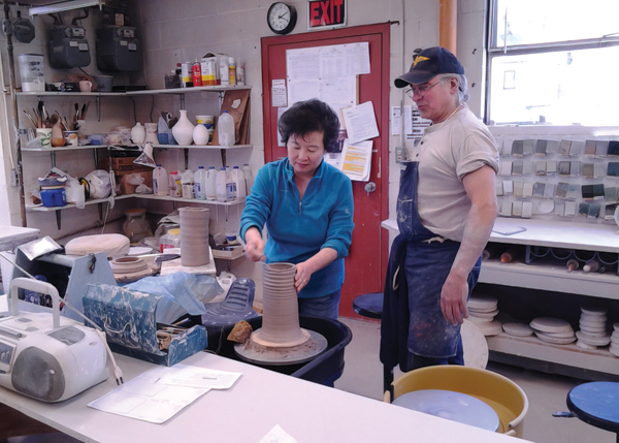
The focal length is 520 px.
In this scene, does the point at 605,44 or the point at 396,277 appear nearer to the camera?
the point at 396,277

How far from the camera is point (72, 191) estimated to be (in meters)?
4.17

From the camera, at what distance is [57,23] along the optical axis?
13.9ft

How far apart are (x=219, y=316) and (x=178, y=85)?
116 inches

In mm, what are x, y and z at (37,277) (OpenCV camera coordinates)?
(-996, 204, 1911)

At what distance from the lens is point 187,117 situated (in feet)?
15.0

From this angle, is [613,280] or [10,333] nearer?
[10,333]

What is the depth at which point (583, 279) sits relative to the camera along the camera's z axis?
2.86 m

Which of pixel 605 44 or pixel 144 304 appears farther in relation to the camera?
pixel 605 44

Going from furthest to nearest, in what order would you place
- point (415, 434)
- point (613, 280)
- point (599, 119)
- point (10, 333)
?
point (599, 119), point (613, 280), point (10, 333), point (415, 434)

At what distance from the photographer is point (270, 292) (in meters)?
1.83

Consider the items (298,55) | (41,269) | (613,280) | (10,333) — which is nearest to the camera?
(10,333)

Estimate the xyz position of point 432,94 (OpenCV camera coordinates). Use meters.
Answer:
(0.48, -0.49, 2.01)

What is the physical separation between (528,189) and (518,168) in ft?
0.50

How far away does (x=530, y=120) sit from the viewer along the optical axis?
349cm

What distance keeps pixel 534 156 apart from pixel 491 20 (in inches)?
37.9

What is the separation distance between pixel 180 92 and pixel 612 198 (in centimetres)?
338

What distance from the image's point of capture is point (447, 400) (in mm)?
1453

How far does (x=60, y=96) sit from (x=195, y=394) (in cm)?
375

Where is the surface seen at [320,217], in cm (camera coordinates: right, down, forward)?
(4, -2, 213)

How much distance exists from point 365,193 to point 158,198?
189cm

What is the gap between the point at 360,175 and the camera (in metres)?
3.97

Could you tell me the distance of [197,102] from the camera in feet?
15.1
